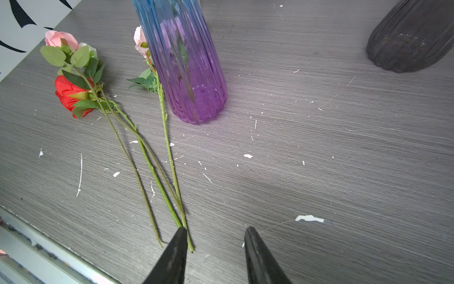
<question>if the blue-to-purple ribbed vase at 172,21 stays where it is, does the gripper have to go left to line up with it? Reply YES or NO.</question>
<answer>YES</answer>
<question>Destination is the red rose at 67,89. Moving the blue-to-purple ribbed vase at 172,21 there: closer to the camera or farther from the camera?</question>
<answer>farther</answer>
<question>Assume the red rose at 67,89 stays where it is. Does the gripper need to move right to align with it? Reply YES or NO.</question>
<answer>NO</answer>
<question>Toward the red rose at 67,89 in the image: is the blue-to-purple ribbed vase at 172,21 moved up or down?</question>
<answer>down</answer>
